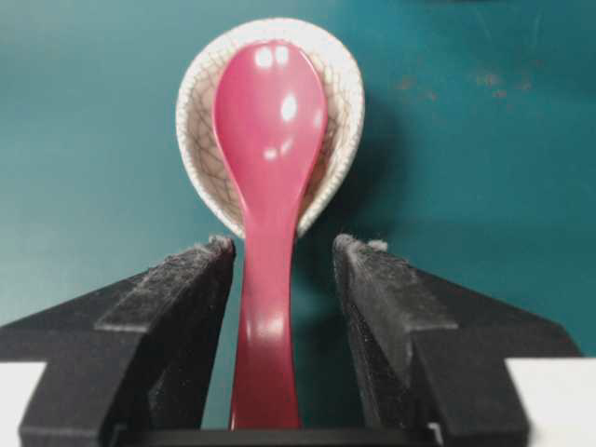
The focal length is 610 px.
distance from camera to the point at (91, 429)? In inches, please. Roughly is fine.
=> 3 in.
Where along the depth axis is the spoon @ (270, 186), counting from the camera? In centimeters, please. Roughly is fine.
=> 19 cm.
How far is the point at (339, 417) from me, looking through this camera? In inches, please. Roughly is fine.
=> 7 in.
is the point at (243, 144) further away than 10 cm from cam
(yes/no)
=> Yes.
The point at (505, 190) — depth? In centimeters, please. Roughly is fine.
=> 20 cm.
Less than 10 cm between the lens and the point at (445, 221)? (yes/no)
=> No.
